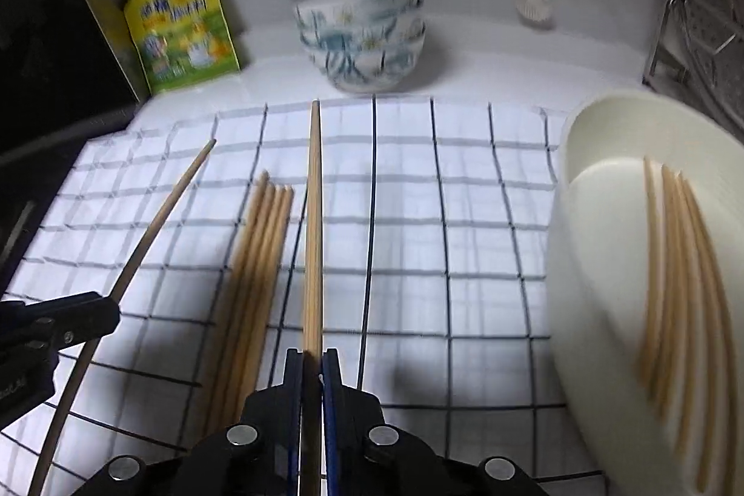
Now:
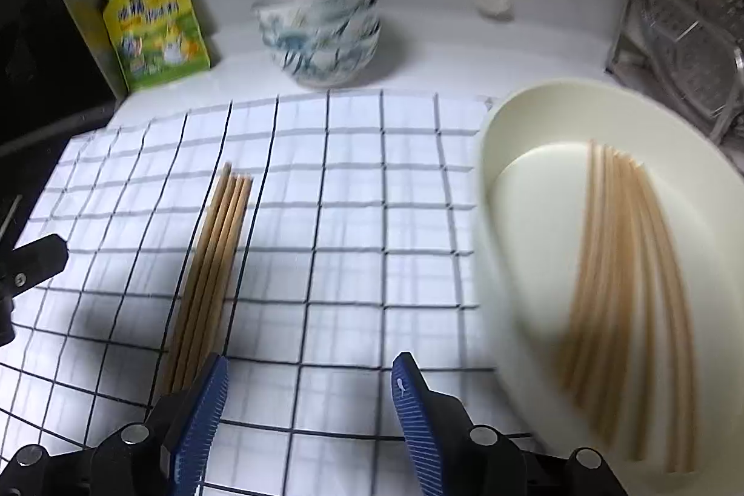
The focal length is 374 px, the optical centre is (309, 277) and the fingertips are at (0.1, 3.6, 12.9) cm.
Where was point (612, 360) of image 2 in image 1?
[681, 386]
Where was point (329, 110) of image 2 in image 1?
[376, 116]
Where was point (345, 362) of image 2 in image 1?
[410, 401]
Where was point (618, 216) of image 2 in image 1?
[676, 234]
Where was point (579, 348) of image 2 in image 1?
[657, 373]
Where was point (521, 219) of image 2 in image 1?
[590, 240]
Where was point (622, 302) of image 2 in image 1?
[686, 324]
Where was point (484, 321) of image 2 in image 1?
[559, 350]
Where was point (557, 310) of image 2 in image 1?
[630, 336]
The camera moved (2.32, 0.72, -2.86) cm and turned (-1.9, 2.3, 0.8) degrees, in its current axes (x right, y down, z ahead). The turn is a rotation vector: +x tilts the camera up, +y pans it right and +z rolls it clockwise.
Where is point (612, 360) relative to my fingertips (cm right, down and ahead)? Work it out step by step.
In image 1: (681, 386)
Lens distortion: too large to triangulate
Depth ≈ 15.1 cm
Right of the camera ≈ 16.7 cm
Down from the camera ≈ 4.6 cm
Offset = (right, down, depth) − fingertips = (16.7, 4.6, 15.1) − (0.1, 3.6, 12.9) = (16.6, 1.0, 2.2) cm
Between the fingers? no
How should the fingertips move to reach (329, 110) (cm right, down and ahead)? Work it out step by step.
In image 1: (376, 116)
Lens distortion: too large to triangulate
Depth ≈ 29.9 cm
Right of the camera ≈ 1.7 cm
Down from the camera ≈ -14.4 cm
Offset = (right, down, depth) − fingertips = (1.7, -14.4, 29.9) − (0.1, 3.6, 12.9) = (1.6, -18.0, 17.0) cm
Between the fingers? no
